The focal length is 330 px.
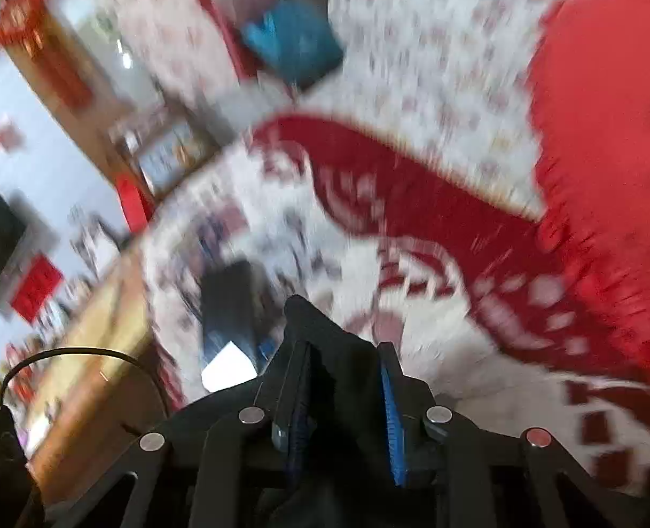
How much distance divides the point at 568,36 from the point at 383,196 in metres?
0.28

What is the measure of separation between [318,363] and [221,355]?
0.911 ft

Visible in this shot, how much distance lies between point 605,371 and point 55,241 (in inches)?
89.87

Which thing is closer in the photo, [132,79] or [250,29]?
[250,29]

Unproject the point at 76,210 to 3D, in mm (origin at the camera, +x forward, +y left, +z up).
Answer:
(1516, 1465, 316)

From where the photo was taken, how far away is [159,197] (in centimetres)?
131.4

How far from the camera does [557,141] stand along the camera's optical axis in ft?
0.65

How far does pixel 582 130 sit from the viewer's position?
0.17 m

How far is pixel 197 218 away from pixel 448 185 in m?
0.36

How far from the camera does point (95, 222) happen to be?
1.61 metres

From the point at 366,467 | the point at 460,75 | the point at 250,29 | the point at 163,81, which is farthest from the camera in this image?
the point at 163,81

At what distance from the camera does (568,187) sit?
194mm

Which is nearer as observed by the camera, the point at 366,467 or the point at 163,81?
the point at 366,467

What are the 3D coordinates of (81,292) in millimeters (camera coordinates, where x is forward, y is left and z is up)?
(1576, 1458, -170)

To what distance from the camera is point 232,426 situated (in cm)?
7.0

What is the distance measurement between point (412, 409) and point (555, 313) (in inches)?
7.27

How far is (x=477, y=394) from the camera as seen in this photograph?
189 mm

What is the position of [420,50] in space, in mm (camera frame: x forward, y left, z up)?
(418, -144, 332)

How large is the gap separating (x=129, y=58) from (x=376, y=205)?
1691 mm

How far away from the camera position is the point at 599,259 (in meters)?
0.18

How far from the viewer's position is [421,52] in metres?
0.42

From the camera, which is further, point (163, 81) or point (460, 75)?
point (163, 81)

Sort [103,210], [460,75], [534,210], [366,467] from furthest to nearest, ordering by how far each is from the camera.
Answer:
[103,210] → [460,75] → [534,210] → [366,467]
